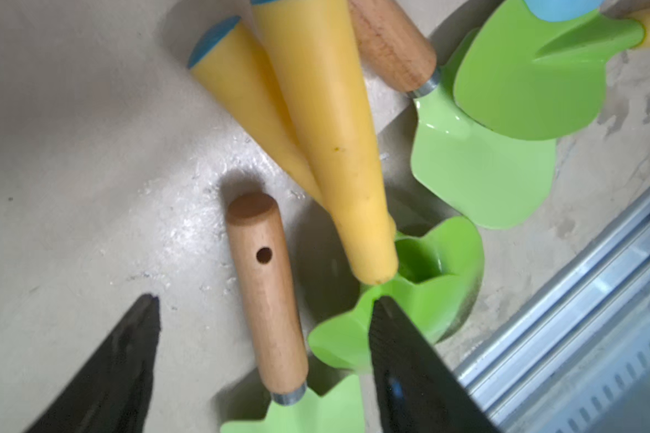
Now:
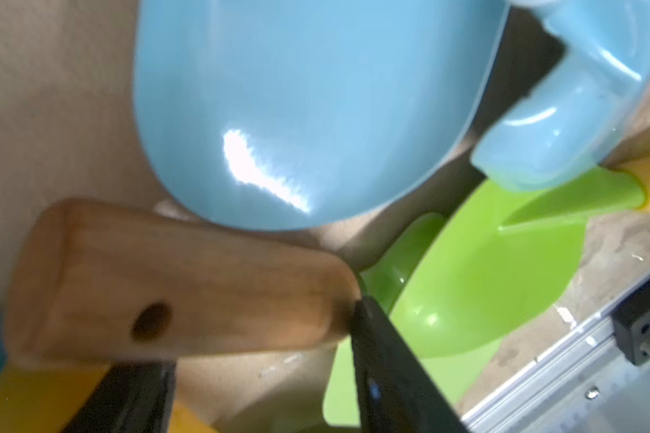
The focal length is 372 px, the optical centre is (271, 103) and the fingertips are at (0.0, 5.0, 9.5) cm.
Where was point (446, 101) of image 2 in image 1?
out of view
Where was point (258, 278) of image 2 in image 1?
[378, 17]
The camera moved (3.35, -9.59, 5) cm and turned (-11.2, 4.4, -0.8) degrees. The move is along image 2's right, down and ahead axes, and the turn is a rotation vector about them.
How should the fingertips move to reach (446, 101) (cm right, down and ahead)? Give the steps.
In image 1: out of view, so can't triangulate
Depth by eye ≈ 8.5 cm
Right of the camera = (x - centre x) × depth / focal length = (446 - 271) × 8.5 / 372 = 4.0 cm
Down from the camera = (y - centre y) × depth / focal length = (101 - 103) × 8.5 / 372 = 0.0 cm
Offset = (right, down, depth) - fingertips = (4.0, 0.0, 8.5) - (0.0, 5.0, 9.5) = (4.0, -5.0, -1.0) cm
Between the fingers? no
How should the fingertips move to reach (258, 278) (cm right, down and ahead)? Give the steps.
In image 1: (378, 17)
Lens distortion: small
Without the rotation = (378, 17) rotated by (11.2, -4.4, 0.8) degrees = (355, -60)
Shift in y = -60 - 278 = -338 px
Pixels from centre = -60 - 103 = -163 px
Depth = (focal length × move down - pixels from centre × move ahead) / shift = (372 × (-9.59) - (-163) × 5) / (-338) = (-3567.48 - (-815)) / (-338) = -2752.48 / (-338) = 8.1 cm
Right of the camera ≈ -0.3 cm
Down from the camera ≈ 3.6 cm
Offset = (right, down, depth) - fingertips = (-0.3, 3.6, 8.1) - (0.0, 5.0, 9.5) = (-0.3, -1.4, -1.4) cm
Between the fingers? no
